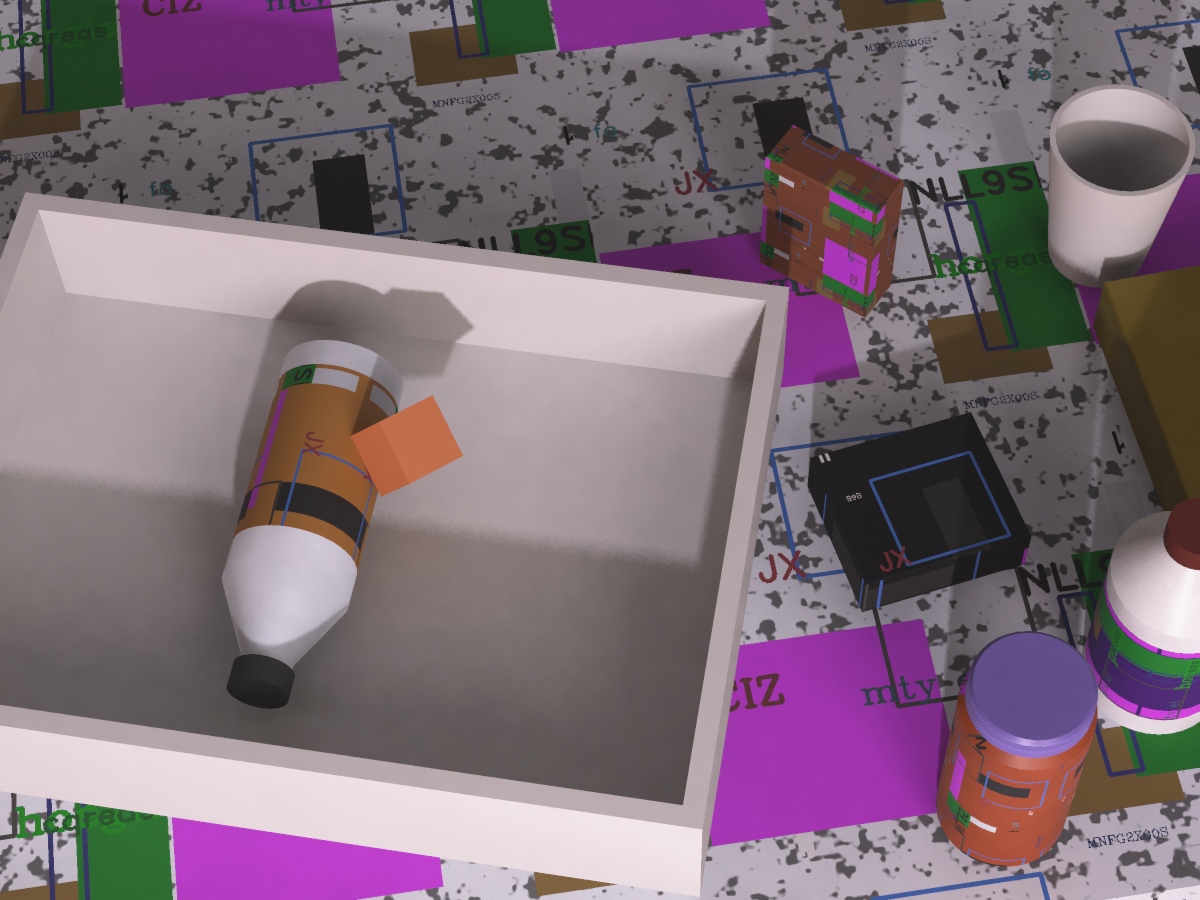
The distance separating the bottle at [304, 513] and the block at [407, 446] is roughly 0.2 feet.
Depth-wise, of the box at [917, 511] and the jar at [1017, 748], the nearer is the jar.
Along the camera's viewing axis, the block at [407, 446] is 4.0 feet out.
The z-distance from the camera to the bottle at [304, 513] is 4.0 feet.
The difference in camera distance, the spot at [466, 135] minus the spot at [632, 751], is 0.7 feet.
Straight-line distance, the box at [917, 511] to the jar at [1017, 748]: 0.7 feet.
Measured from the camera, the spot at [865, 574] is 4.0 feet away.
